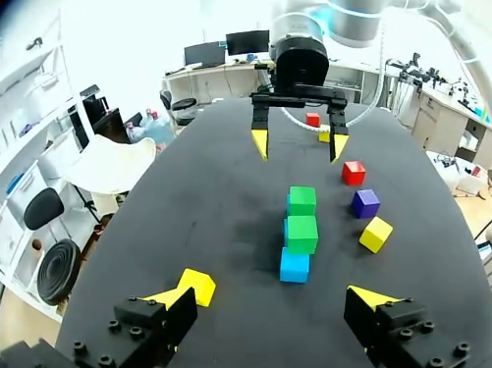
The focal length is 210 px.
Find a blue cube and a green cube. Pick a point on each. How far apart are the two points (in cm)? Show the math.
Blue cube: pixel (294, 265), depth ≈ 21.6 cm
Green cube: pixel (302, 236), depth ≈ 20.6 cm
Difference across the image ≈ 3.4 cm
Depth difference = 21.6 − 20.6 = 1.0 cm
Total distance = √(difference across the image² + depth difference²) = √(3.4² + 1.0²) = 3.5 cm
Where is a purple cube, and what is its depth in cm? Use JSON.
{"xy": [365, 204], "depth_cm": 27.1}
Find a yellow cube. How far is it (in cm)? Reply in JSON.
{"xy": [376, 233], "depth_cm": 23.7}
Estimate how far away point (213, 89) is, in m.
2.716
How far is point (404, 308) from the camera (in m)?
0.065
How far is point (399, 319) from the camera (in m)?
0.059
